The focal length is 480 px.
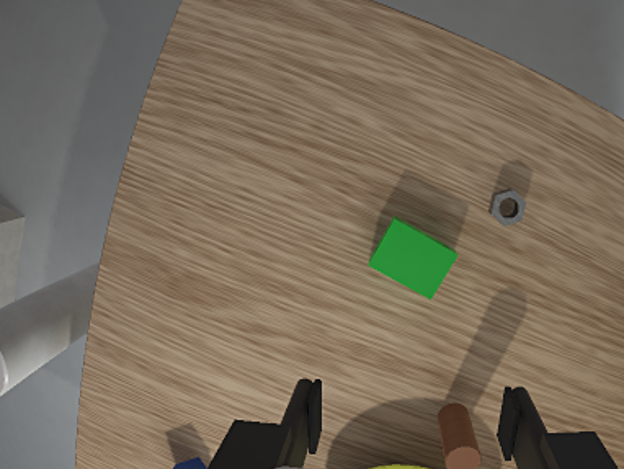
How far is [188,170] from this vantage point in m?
0.400

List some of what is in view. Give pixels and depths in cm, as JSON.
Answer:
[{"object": "nut", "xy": [513, 214], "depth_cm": 35.7}, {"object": "block", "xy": [412, 257], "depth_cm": 36.3}, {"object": "cylinder", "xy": [458, 438], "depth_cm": 34.4}]

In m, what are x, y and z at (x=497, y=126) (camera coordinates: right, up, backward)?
(0.144, 0.088, -0.355)

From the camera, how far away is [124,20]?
129.7cm

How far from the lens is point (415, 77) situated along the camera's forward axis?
359 millimetres

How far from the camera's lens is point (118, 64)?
4.339ft

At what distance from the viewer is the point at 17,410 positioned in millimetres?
1633

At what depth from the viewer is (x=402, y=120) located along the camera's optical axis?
0.366 metres

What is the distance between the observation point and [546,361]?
381 millimetres

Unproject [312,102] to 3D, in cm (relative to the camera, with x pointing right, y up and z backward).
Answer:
(-0.1, 10.5, -37.4)

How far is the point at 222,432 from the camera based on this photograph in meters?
0.441
